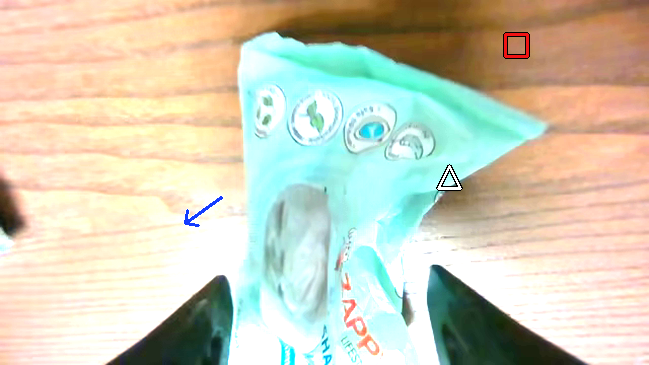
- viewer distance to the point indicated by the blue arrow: 12.8 cm
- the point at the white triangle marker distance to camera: 9.7 cm
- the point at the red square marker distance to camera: 10.3 cm
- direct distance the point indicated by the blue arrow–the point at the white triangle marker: 9.8 cm
